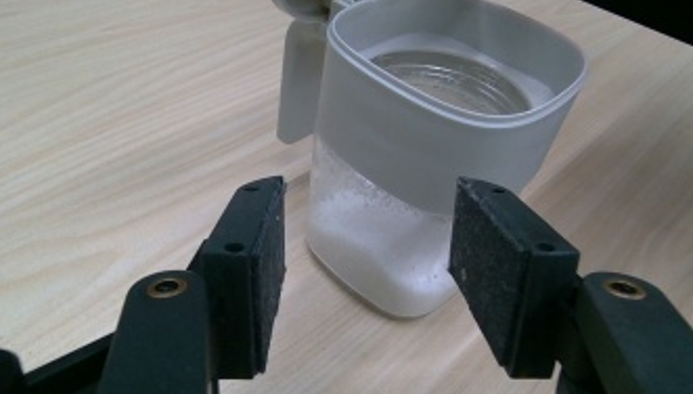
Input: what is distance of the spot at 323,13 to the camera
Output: The camera is 16 cm from the spot at 323,13.
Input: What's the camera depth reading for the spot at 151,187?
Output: Roughly 23 cm.
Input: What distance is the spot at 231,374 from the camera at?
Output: Somewhere near 8 cm.
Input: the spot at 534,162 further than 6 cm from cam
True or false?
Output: true
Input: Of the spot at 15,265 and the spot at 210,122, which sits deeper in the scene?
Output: The spot at 210,122 is further away.
